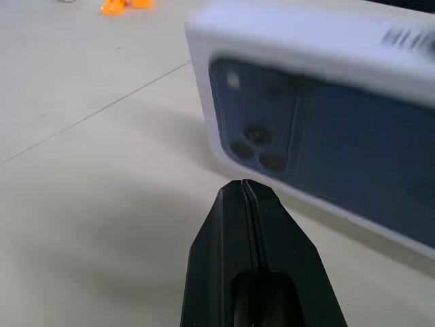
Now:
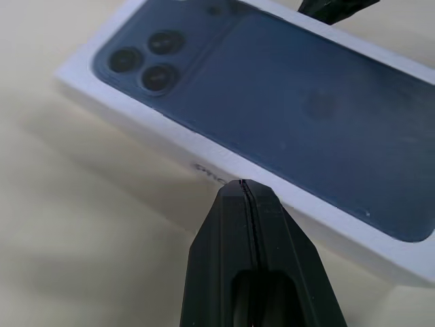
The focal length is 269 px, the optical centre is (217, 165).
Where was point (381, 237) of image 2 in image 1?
out of view
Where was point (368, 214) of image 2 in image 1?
out of view
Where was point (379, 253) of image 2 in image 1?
out of view
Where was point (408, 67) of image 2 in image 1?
out of view
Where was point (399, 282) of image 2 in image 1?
out of view
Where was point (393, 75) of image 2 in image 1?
out of view
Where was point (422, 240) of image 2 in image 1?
out of view
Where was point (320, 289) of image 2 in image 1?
on the gripper
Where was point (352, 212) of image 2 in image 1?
out of view
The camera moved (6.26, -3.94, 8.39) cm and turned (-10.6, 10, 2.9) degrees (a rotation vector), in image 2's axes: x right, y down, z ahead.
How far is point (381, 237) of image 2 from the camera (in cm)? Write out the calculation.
In image 1: out of view, so can't triangulate
Depth by eye ~ 9.0 cm
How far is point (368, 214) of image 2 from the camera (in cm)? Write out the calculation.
In image 1: out of view, so can't triangulate
Depth by eye ~ 9.3 cm
